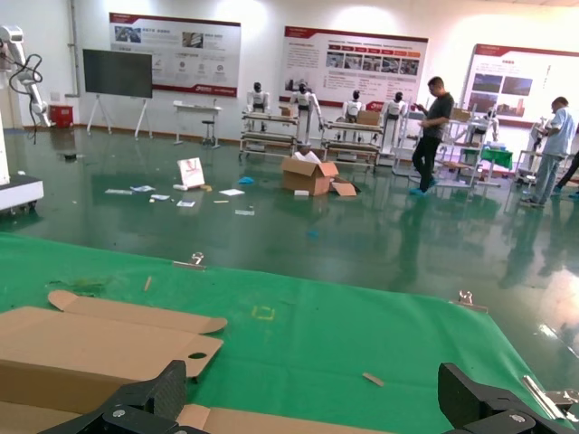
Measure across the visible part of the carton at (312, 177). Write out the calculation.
Physical size ≈ 56.2 cm
Opposite edges: (283, 174), (329, 179)
Size in pixels = √((329 − 283)² + (179 − 174)²) = 46 px
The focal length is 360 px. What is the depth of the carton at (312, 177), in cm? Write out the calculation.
Distance = focal length × physical size ÷ size in pixels = 360 × 56.2 ÷ 46 = 439.8 cm
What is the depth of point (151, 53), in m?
5.579
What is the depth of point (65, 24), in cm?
539.9
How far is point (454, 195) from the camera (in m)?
4.475
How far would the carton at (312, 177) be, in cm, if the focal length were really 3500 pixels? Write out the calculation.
Distance = focal length × physical size ÷ size in pixels = 3500 × 56.2 ÷ 46 = 4276.1 cm
